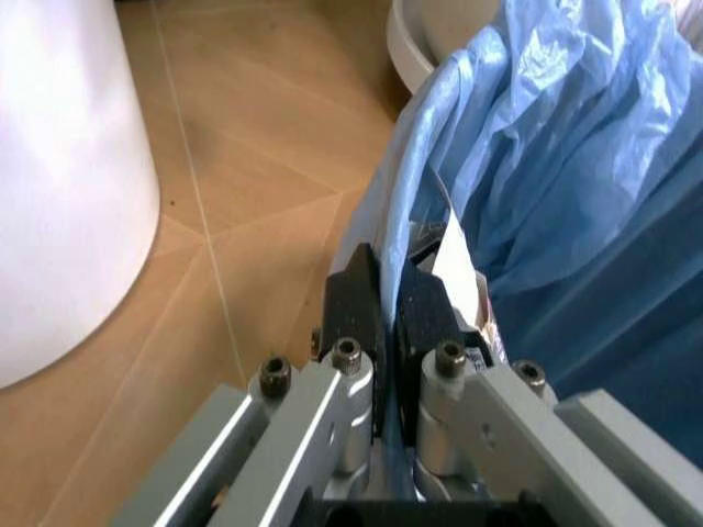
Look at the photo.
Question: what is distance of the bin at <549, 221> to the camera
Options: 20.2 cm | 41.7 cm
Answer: 20.2 cm

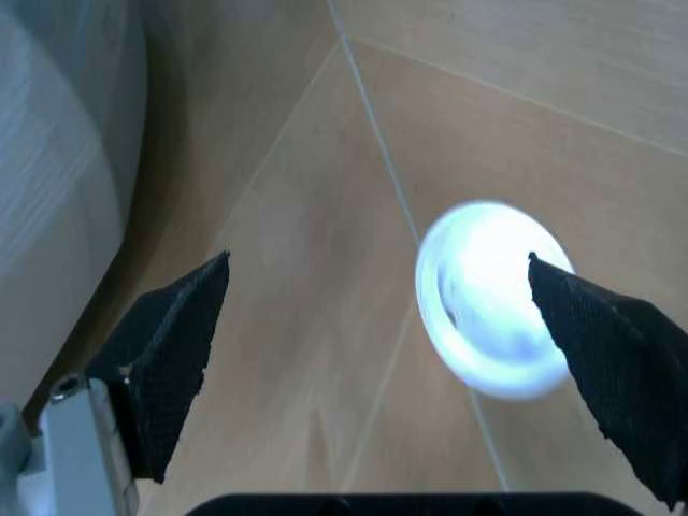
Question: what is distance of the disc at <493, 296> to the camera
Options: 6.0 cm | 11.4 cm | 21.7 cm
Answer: 21.7 cm

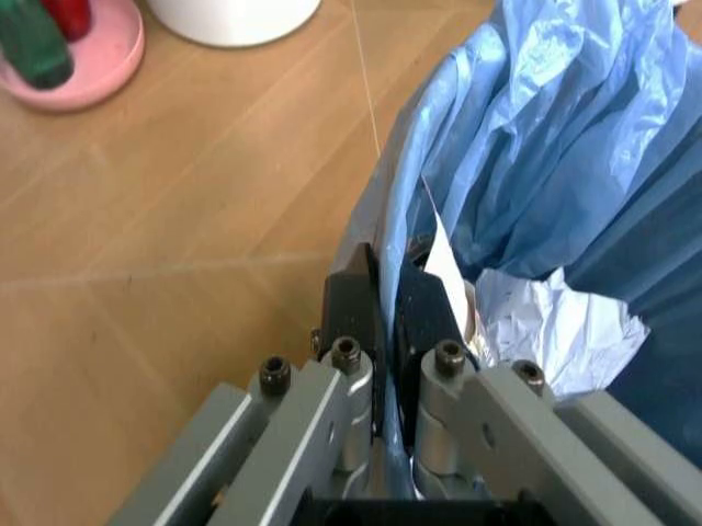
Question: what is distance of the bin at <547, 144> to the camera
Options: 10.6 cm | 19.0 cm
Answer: 19.0 cm

